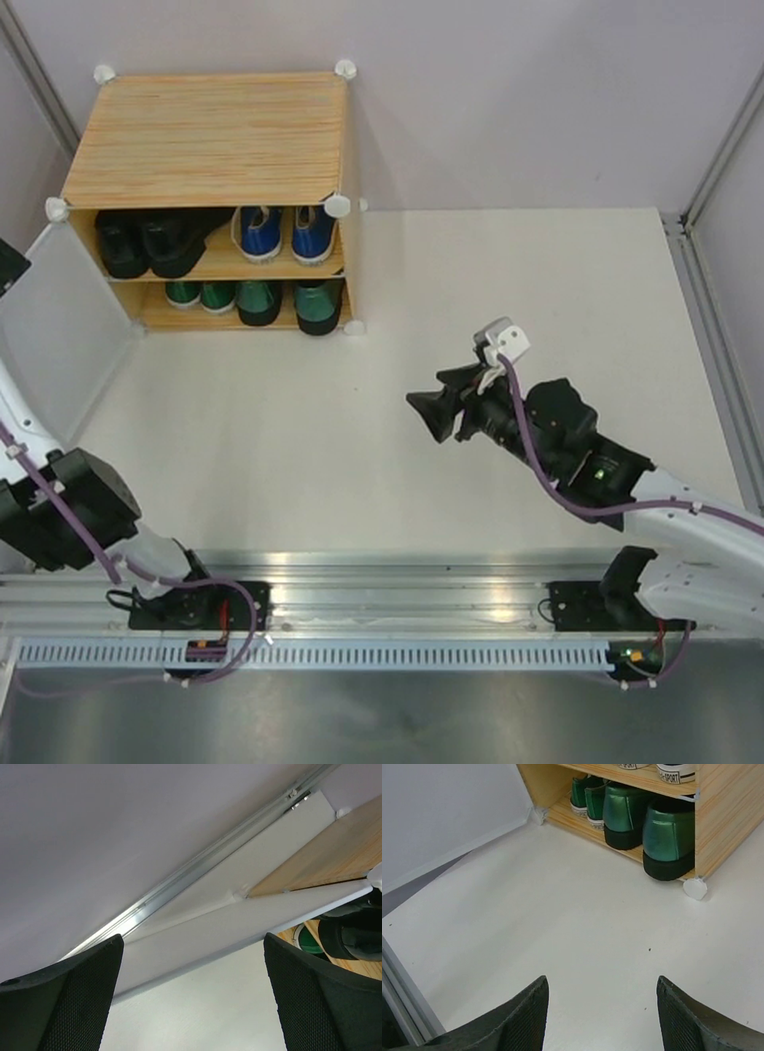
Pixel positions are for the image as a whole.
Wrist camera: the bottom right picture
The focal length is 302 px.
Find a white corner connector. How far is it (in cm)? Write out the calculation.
Pixel: (693, 887)
Endpoints: (683, 889), (707, 889)
Apparent span = 707 − 683 = 24 px
Real span ≈ 3.5 cm
Depth = focal length × real span / apparent span = 302 × 3.5 / 24 = 44.0 cm
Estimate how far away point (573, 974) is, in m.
0.43
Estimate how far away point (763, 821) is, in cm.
51.8
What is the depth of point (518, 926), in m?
0.51
